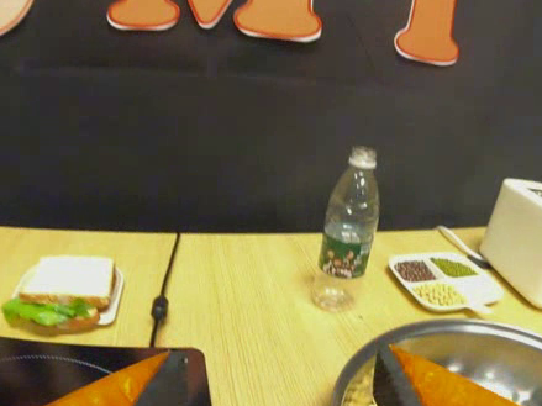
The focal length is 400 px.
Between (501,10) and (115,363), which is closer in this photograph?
(115,363)

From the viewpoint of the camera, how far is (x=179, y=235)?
26.07 inches

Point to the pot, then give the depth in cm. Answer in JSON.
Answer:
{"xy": [510, 365], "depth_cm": 32.3}

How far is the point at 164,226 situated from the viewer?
71.8cm

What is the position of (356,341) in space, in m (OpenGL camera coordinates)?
(0.099, -0.184, -0.429)

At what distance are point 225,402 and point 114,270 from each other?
0.805 ft

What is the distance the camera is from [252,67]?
63.1 centimetres

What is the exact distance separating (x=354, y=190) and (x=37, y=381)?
0.391m

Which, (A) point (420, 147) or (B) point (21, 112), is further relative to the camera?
(A) point (420, 147)

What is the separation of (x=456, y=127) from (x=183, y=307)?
668 millimetres

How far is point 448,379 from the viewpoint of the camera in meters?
0.114

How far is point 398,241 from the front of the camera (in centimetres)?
70.4

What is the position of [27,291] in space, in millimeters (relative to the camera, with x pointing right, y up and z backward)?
(-274, -116, -375)

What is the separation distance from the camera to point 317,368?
1.254 ft

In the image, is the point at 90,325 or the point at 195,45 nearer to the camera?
the point at 90,325

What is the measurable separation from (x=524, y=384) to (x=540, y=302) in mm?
222

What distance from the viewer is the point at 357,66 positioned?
66.8cm

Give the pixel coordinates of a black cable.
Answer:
(161, 300)

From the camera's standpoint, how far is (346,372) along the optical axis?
0.950 ft

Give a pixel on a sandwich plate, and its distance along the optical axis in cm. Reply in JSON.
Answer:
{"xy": [64, 290], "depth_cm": 39.2}
